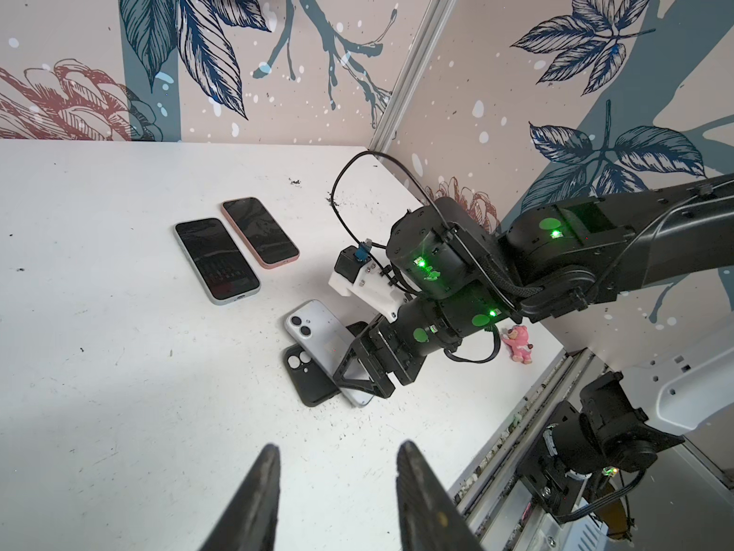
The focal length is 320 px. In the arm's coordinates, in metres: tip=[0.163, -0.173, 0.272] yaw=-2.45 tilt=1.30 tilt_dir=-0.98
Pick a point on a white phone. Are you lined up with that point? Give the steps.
White phone: at (316, 328)
Spot straight below the gripper: below the picture
Gap right in the picture ≈ 0.066 m
Gap up in the picture ≈ 0.244 m
Picture right, in the arm's axes = (cos(yaw), sin(yaw)) = (cos(-2.45), sin(-2.45)) = (-0.770, -0.638)
Picture up, in the arm's axes = (-sin(yaw), cos(yaw)) = (0.638, -0.770)
Move = gap right × picture right + gap up × picture up = 0.066 × (-0.770, -0.638) + 0.244 × (0.638, -0.770) = (0.105, -0.230) m
Target = tip + move = (0.163, -0.173) + (0.105, -0.230) = (0.268, -0.403) m
Distance to move = √(0.105² + (-0.230)²) = 0.253 m
Lined up (within 0.02 m)? 0.253 ≥ 0.02, so no
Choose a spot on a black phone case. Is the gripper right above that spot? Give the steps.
Black phone case: at (316, 389)
Spot straight below the gripper: below the picture
Gap right in the picture ≈ 0.071 m
Gap up in the picture ≈ 0.163 m
Picture right, in the arm's axes = (cos(yaw), sin(yaw)) = (cos(-2.45), sin(-2.45)) = (-0.770, -0.638)
Picture up, in the arm's axes = (-sin(yaw), cos(yaw)) = (0.638, -0.770)
Move = gap right × picture right + gap up × picture up = 0.071 × (-0.770, -0.638) + 0.163 × (0.638, -0.770) = (0.049, -0.171) m
Target = tip + move = (0.163, -0.173) + (0.049, -0.171) = (0.212, -0.344) m
Distance to move = √(0.049² + (-0.171)²) = 0.178 m
Lined up (within 0.02 m)? 0.178 ≥ 0.02, so no
